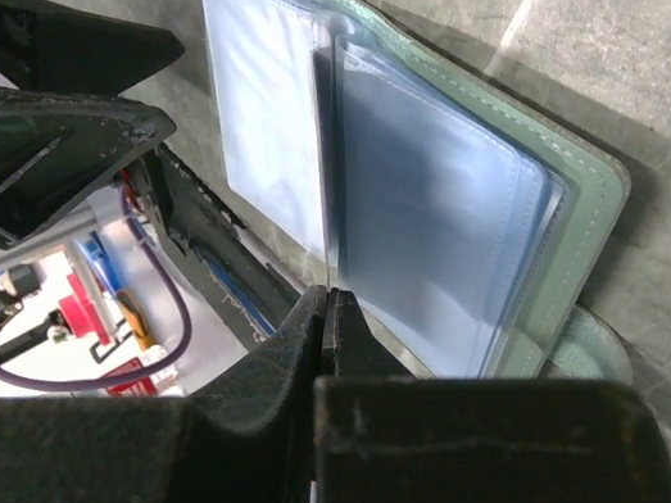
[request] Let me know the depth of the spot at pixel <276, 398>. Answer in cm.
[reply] The camera is 7.6 cm from the spot at pixel <276, 398>.
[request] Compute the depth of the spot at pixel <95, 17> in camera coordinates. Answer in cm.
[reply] Depth: 23.7 cm.
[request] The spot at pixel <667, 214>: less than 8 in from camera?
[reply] Yes
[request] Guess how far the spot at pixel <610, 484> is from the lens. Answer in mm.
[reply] That's 30 mm.
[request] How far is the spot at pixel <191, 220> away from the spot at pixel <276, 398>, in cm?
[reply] Looks like 31.0 cm.
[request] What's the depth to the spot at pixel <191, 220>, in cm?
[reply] It's 37.0 cm away.
